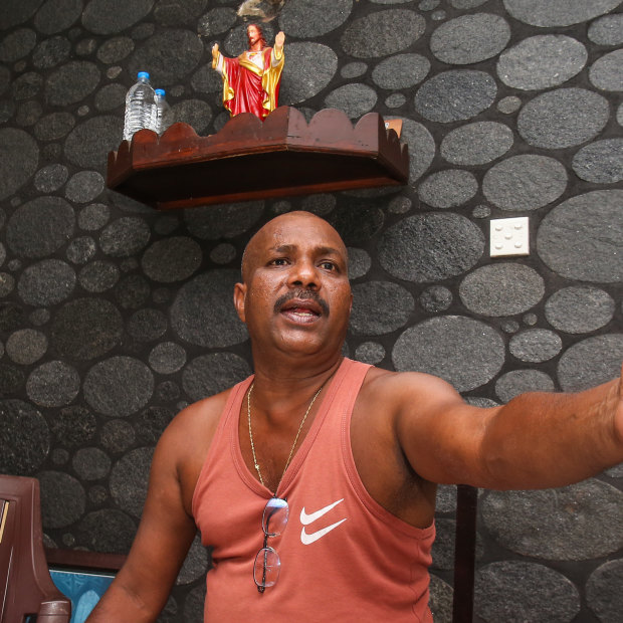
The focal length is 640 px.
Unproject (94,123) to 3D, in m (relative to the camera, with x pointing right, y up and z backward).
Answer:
(-0.84, 0.73, -2.50)

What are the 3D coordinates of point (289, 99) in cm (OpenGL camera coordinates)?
(-7, 73, -222)

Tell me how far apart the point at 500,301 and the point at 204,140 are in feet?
3.13

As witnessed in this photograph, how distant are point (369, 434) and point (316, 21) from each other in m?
1.67

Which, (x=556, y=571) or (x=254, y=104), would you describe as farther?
(x=254, y=104)

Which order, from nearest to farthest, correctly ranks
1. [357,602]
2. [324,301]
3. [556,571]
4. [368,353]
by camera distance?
1. [357,602]
2. [324,301]
3. [556,571]
4. [368,353]

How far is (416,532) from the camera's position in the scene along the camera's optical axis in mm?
1141

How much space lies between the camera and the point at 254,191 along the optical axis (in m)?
2.15

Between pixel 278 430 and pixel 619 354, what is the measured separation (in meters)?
0.91

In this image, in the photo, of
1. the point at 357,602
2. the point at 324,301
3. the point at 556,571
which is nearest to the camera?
the point at 357,602

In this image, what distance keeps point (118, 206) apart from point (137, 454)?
905 mm

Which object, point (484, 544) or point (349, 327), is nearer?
point (484, 544)

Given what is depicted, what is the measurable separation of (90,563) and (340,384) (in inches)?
51.1

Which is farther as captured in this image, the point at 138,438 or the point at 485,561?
the point at 138,438

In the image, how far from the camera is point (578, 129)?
70.8 inches

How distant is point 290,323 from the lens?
51.0 inches

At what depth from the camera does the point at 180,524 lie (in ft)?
4.55

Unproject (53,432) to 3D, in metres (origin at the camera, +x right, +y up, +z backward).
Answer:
(-0.91, -0.43, -2.27)

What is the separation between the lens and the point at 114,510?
211 centimetres

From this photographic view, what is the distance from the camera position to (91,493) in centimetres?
216

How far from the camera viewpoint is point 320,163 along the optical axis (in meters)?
1.89

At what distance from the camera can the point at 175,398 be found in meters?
2.12

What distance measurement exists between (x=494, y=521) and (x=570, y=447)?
3.35 feet
